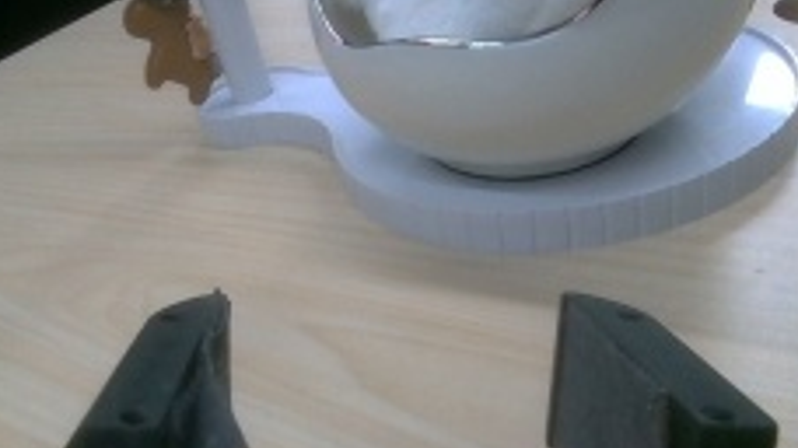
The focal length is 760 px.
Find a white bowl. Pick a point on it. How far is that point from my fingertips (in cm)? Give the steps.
Where the fingertips would meet: pixel (383, 359), depth ~ 11.2 cm
White bowl: pixel (523, 106), depth ~ 20.6 cm
Ahead = object depth - fingertip depth = 20.6 - 11.2 = 9.4 cm
Right of the fingertips ~ 4.5 cm
Down from the fingertips ~ -6.2 cm
Total distance = sqrt(ahead**2 + right**2 + down**2) = sqrt(9.4**2 + 4.5**2 + (-6.2)**2) = 12.1 cm
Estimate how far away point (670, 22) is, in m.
0.193
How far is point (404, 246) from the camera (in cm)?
25.6
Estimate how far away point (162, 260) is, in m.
0.289
